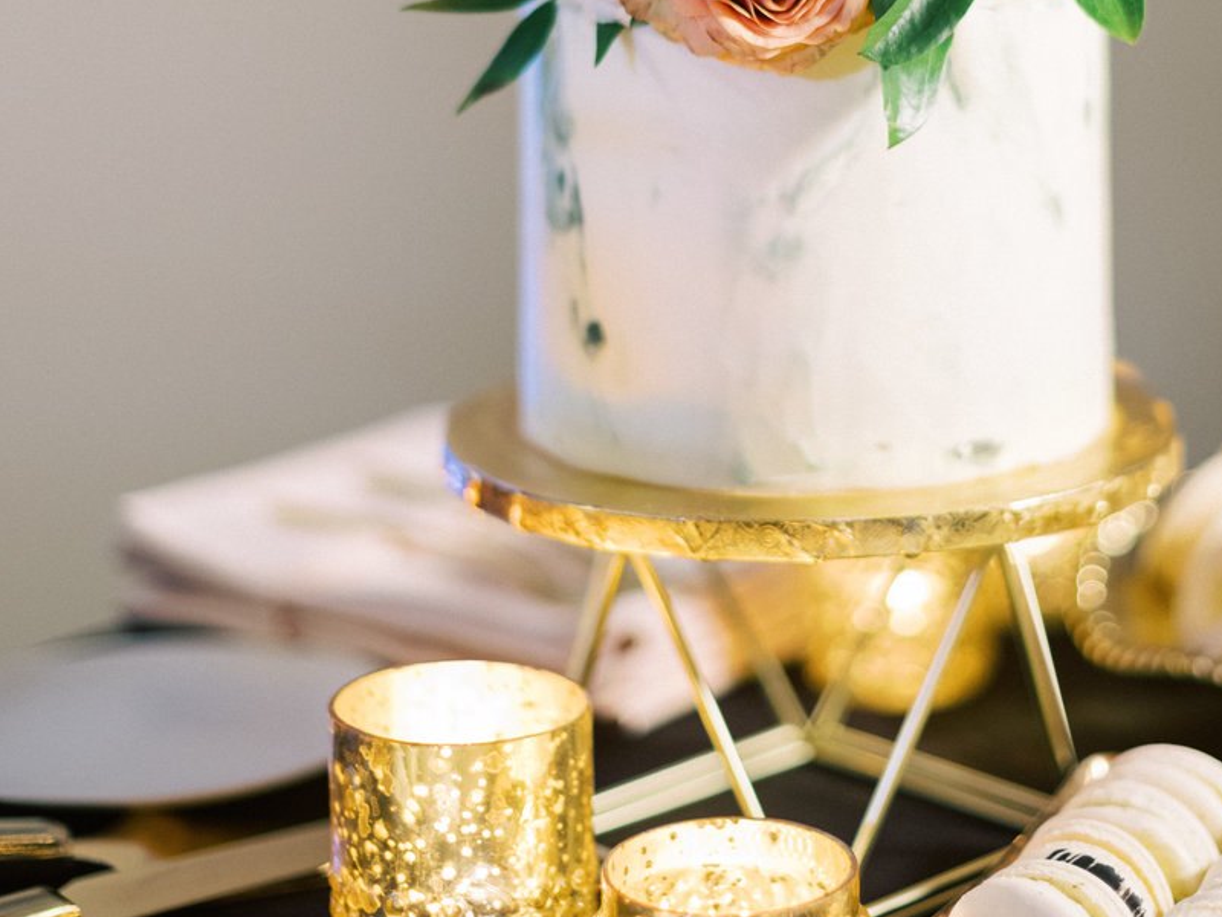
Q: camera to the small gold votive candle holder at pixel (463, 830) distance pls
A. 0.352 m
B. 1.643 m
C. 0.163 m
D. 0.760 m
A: D. 0.760 m
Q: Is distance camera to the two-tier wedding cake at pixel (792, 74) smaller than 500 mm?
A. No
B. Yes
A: A. No
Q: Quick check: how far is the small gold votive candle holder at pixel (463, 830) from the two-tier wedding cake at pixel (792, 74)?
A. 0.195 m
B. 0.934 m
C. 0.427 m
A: A. 0.195 m
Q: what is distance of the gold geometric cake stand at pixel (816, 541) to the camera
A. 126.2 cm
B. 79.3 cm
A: B. 79.3 cm
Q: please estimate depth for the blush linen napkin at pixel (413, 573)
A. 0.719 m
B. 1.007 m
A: B. 1.007 m
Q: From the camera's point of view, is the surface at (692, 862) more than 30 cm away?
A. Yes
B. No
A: A. Yes
